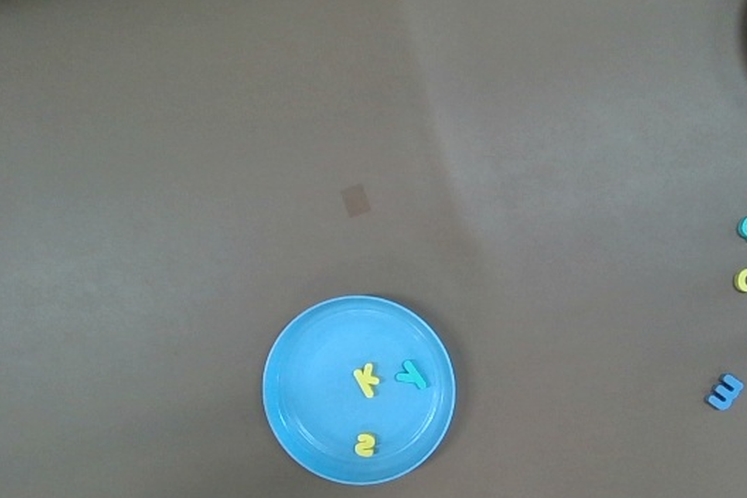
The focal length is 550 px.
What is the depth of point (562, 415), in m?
0.587
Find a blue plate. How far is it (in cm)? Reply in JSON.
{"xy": [319, 408], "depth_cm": 58.4}
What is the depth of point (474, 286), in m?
0.576
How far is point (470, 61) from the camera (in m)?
0.553
